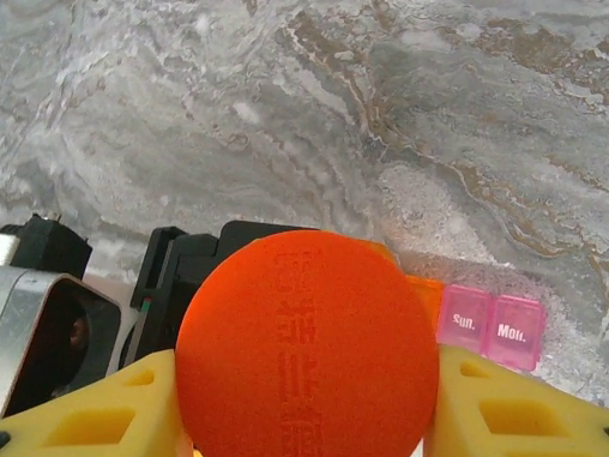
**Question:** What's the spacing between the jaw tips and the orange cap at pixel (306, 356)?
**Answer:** 1.6 cm

